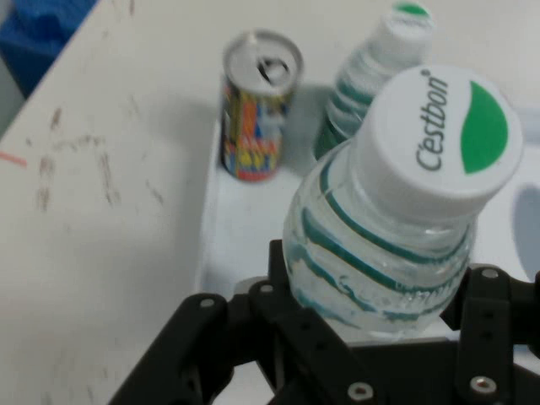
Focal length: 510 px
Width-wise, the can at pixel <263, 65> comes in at 46 millimetres.
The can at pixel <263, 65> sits 330 millimetres from the camera.
